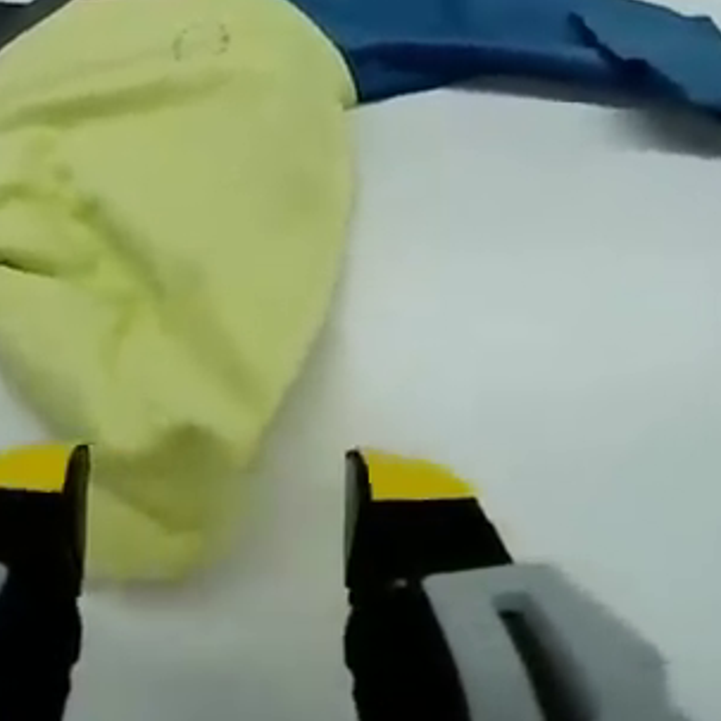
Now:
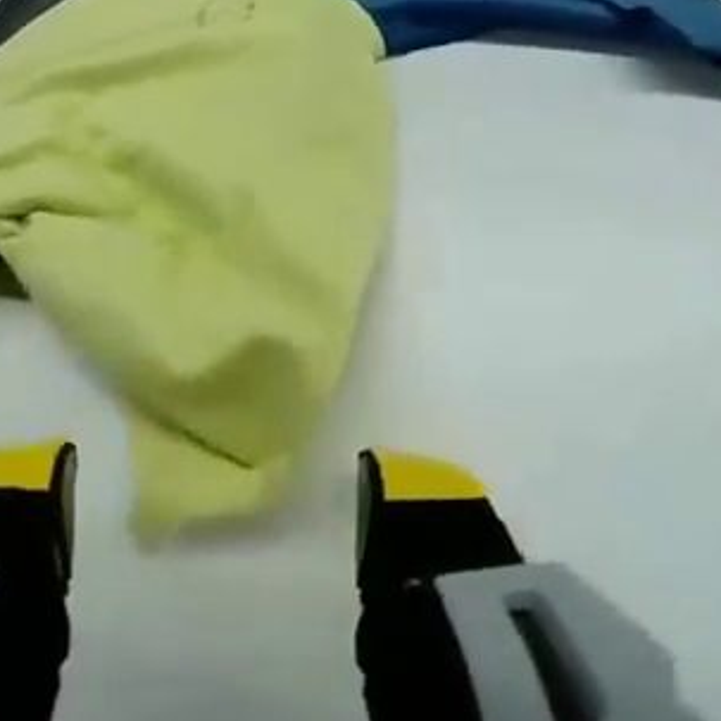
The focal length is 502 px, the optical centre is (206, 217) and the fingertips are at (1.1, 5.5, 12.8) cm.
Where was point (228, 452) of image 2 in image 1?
[161, 519]
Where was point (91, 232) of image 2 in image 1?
[48, 290]
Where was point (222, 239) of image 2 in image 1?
[168, 308]
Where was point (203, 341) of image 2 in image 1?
[139, 417]
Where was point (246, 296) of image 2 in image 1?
[184, 373]
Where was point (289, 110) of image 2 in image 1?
[251, 163]
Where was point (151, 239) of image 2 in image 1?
[104, 300]
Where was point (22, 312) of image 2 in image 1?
out of view
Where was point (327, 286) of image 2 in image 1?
[262, 369]
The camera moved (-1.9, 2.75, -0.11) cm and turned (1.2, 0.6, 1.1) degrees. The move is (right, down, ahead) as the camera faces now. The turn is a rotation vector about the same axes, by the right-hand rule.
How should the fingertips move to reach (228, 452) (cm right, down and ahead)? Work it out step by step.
Same point in image 1: (161, 519)
Lens distortion: too large to triangulate
Depth by eye ≈ 13.4 cm
Right of the camera ≈ 0.6 cm
Down from the camera ≈ 6.8 cm
From the fingertips = (right, down, depth) - fingertips = (0.6, 6.8, 13.4) - (1.1, 5.5, 12.8) = (-0.5, 1.3, 0.6) cm
Is that point where the fingertips would close? maybe
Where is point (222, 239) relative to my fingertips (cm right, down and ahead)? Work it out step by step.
Same point in image 1: (168, 308)
Lens distortion: small
Corrected for the turn = (168, 308) rotated by (-1.2, -0.6, -1.1) degrees = (164, 320)
Shift in y = 320 - 239 = 81 px
Pixels from centre = 320 - 217 = 103 px
Depth = (focal length · move down - pixels from centre · move ahead) / shift = (502 · 2.75 - 103 · (-0.11)) / 81 = (1380.5 - (-11.33)) / 81 = 1391.83 / 81 = 17.2 cm
Right of the camera = (x - centre x) · depth / focal length = (222 - 206) · 17.2 / 502 = 0.5 cm
Down from the camera = (y - centre y) · depth / focal length = (239 - 217) · 17.2 / 502 = 0.8 cm
From the fingertips = (right, down, depth) - fingertips = (0.5, 0.8, 17.2) - (1.1, 5.5, 12.8) = (-0.6, -4.7, 4.4) cm
Is that point where the fingertips would close? no
